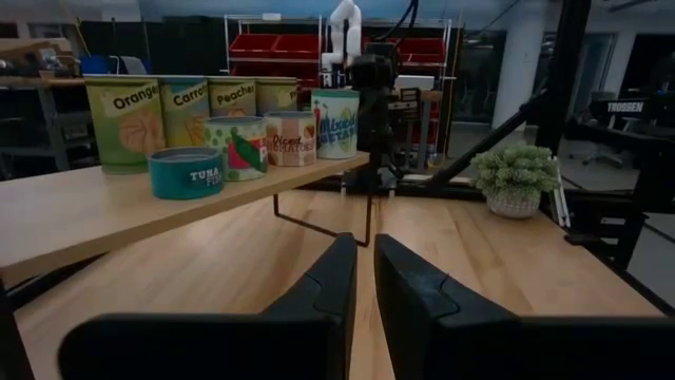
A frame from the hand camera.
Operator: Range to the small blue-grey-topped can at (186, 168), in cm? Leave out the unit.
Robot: 28.7
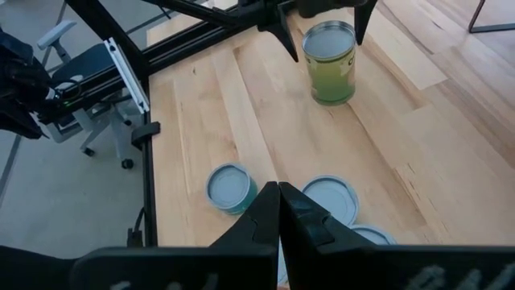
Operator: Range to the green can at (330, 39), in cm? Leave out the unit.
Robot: 33.0
